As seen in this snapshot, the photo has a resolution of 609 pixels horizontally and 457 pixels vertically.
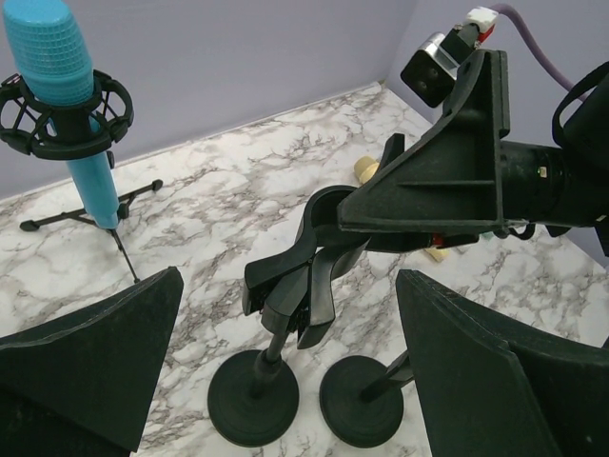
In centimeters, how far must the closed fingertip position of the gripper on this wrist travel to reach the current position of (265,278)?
5.7

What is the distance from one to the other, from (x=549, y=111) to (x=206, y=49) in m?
0.650

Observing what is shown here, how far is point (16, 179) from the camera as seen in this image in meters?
0.533

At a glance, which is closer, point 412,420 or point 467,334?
point 467,334

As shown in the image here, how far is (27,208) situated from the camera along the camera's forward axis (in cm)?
53.5

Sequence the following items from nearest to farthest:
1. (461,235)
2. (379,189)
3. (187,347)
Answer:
(379,189) < (461,235) < (187,347)

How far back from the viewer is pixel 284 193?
25.91 inches

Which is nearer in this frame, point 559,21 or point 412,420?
point 412,420

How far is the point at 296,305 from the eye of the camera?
204 mm

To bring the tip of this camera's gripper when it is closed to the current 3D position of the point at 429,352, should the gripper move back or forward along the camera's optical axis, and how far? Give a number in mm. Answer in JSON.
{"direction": "back", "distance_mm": 37}

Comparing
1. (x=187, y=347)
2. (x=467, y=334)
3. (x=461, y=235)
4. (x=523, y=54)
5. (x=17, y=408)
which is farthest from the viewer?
(x=523, y=54)

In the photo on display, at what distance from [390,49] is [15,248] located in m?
0.849

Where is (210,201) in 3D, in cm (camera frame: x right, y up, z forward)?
(-15.9, 5.2, 61.4)

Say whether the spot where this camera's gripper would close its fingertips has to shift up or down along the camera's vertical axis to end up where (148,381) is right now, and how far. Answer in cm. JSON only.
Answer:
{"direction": "down", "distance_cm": 2.8}

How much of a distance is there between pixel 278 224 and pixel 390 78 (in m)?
0.584

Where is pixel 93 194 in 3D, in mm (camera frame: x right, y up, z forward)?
(-205, 37, 355)

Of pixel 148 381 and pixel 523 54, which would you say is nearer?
pixel 148 381

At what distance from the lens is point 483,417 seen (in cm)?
8.0

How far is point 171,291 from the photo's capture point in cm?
13.8

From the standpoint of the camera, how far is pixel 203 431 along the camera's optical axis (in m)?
0.421

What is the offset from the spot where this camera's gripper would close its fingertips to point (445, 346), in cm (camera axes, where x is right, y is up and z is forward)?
(4.4, -1.2, -4.9)

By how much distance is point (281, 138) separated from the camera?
0.743m

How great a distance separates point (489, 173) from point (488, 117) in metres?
0.030

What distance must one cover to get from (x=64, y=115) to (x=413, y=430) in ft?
1.645

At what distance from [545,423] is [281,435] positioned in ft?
1.414

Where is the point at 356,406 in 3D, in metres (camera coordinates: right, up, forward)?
(0.061, -0.214, 0.458)

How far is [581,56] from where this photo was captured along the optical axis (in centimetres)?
65.1
